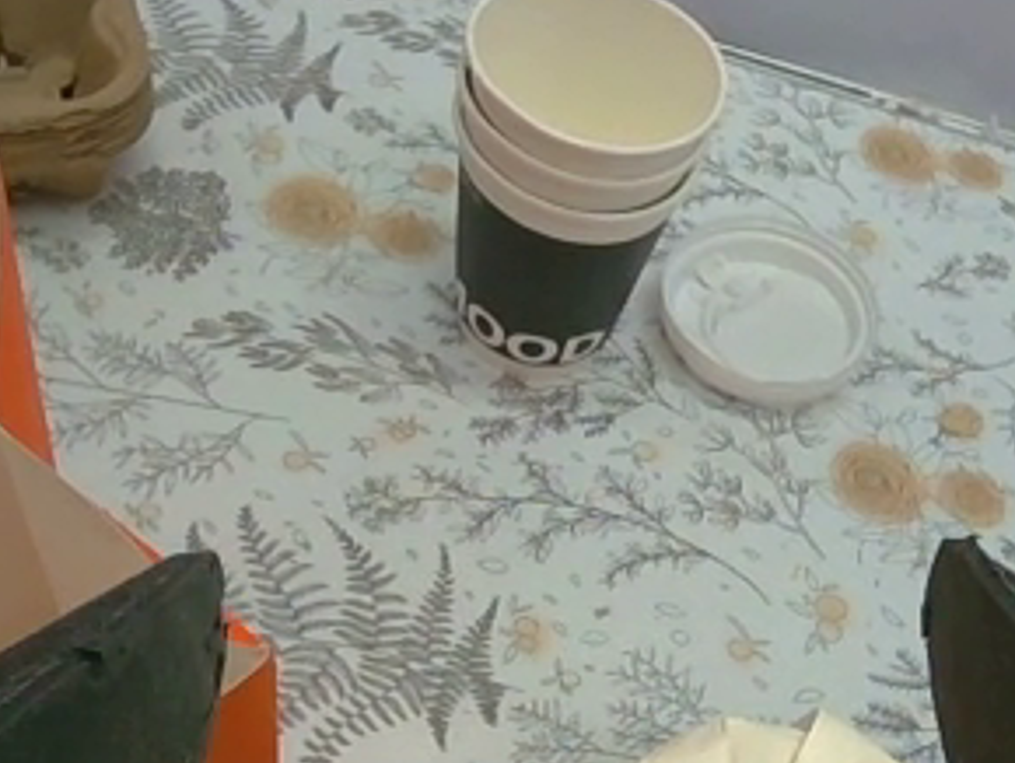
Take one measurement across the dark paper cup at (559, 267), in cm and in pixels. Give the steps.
Physical size: about 6.9 cm
Edges: (455, 241), (634, 287)
Size in pixels = sqrt((634 - 455)^2 + (287 - 241)^2) = 185 px
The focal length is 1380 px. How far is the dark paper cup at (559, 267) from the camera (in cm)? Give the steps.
Distance = focal length * physical size / size in pixels = 1380 * 6.9 / 185 = 51.5 cm
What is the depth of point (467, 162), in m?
0.478
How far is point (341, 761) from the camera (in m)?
0.447
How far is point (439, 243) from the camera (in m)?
0.588
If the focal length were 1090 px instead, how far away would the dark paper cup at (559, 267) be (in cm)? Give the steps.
Distance = focal length * physical size / size in pixels = 1090 * 6.9 / 185 = 40.7 cm
